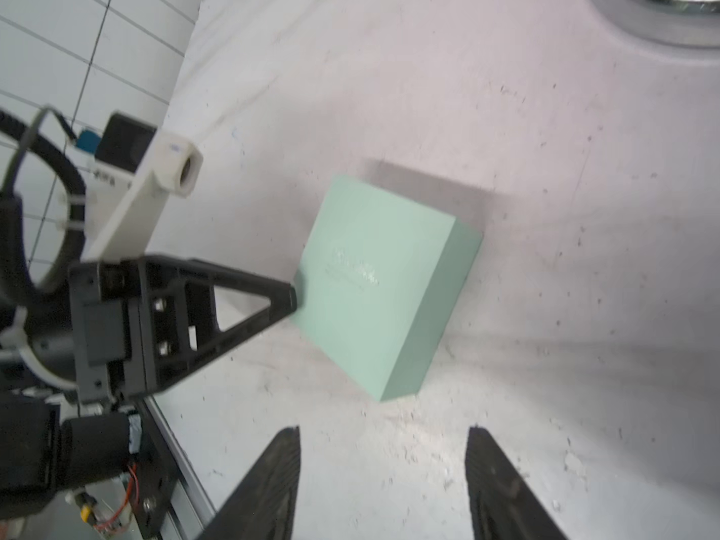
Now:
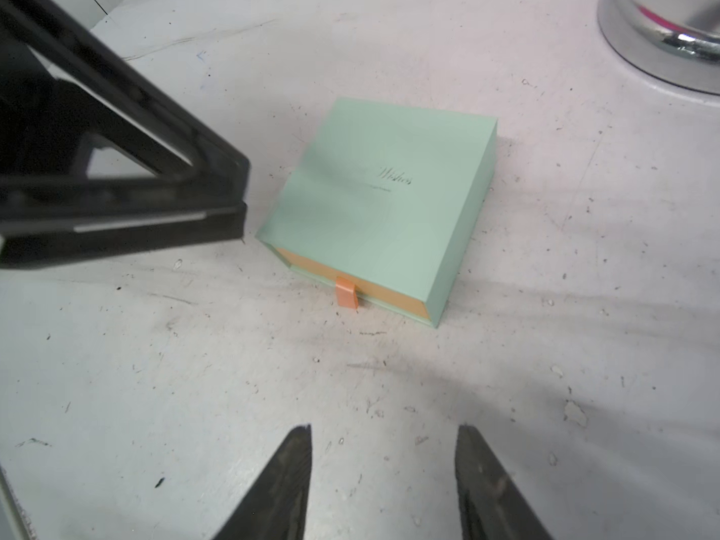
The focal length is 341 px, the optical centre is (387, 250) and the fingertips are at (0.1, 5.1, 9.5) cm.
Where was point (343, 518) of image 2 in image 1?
out of view
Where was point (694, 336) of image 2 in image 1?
[696, 382]
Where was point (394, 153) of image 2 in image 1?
[369, 247]
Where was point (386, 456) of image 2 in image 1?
[424, 494]
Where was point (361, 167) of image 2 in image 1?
[347, 262]
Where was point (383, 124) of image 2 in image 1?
[362, 210]
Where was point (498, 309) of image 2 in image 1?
[498, 362]
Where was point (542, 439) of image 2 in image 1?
[546, 486]
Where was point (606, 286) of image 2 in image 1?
[602, 331]
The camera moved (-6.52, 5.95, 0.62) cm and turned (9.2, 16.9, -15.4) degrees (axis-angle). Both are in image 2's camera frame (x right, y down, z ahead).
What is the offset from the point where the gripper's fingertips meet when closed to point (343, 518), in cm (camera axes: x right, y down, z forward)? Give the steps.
Match in image 1: out of view, so can't triangulate
Depth by eye ≈ 14.0 cm
Right of the camera ≈ -1.8 cm
Down from the camera ≈ 10.3 cm
Offset = (right, down, depth) - fingertips = (-1.8, 10.3, 14.0) - (0.1, 5.1, 9.5) = (-1.9, 5.2, 4.5) cm
Is that point where the fingertips would close? no
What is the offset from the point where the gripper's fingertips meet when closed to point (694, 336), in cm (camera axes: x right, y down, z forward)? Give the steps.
Match in image 1: (696, 382)
Lens distortion: small
Corrected for the turn = (696, 382) rotated by (-9.2, -16.9, 15.4) degrees = (521, 478)
Parallax in x = 521 - 694 = -173 px
Pixels from centre = 521 - 387 = 134 px
Depth = (focal length * move right - pixels from centre * move ahead) / parallax = (341 * (-6.52) - 134 * 0.62) / (-173) = (-2223.32 - 83.08) / (-173) = -2306.4 / (-173) = 13.3 cm
Right of the camera ≈ 12.1 cm
Down from the camera ≈ 3.1 cm
Offset = (right, down, depth) - fingertips = (12.1, 3.1, 13.3) - (0.1, 5.1, 9.5) = (12.0, -2.0, 3.8) cm
Is that point where the fingertips would close? no
